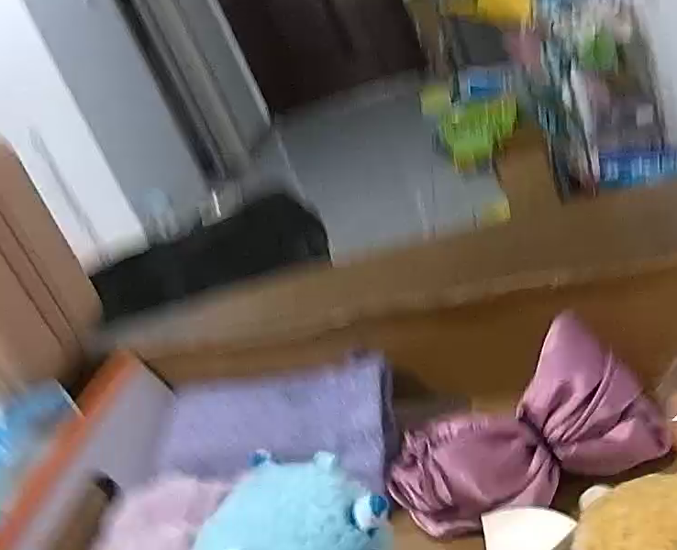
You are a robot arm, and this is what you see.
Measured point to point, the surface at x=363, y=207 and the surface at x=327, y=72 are 7 ft apart.
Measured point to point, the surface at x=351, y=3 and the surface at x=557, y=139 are 9 ft apart.
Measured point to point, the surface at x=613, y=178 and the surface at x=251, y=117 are 10 ft apart.
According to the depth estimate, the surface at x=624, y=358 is 1 ft from the camera.
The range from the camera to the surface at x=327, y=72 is 15 ft.
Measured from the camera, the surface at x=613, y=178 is 5 ft away.
